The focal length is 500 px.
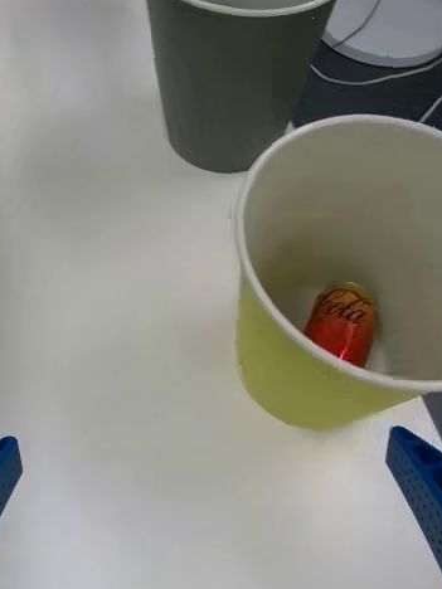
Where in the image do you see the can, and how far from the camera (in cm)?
[340, 321], 46.0 cm

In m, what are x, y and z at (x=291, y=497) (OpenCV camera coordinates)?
(0.066, 0.191, 0.462)

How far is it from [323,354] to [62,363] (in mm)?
316

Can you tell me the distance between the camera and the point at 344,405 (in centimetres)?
35.3

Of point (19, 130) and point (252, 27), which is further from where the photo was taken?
point (19, 130)

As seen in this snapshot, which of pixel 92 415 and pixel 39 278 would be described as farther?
pixel 39 278

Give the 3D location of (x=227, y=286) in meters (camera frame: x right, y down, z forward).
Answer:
(0.007, -0.009, 0.558)

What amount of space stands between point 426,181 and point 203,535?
35.6cm

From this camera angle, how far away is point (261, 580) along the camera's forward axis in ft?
1.404

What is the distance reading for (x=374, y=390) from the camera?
287 millimetres

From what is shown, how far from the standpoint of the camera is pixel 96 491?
17.56 inches

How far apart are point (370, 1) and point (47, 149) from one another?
194.0 cm

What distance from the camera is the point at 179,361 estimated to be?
51.3cm

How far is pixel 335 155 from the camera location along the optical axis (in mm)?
385

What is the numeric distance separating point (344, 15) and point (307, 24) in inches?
71.72

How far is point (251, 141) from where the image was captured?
1.917 feet

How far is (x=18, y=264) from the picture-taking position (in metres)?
0.547

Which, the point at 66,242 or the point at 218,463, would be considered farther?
the point at 66,242
